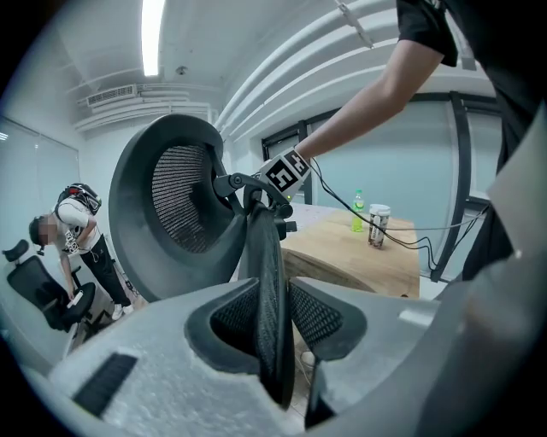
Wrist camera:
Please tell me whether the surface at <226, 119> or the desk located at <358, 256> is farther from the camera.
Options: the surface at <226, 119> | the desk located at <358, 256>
the surface at <226, 119>

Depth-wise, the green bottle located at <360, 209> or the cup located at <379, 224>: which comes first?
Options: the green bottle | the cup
the cup

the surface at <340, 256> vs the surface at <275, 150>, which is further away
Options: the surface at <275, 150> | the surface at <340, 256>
the surface at <275, 150>

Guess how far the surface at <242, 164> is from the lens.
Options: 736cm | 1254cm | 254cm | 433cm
254cm

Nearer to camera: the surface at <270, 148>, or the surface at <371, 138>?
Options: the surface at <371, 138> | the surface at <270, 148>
the surface at <371, 138>

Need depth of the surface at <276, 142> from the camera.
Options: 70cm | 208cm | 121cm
208cm

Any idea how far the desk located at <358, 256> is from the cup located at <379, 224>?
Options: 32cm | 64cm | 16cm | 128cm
16cm

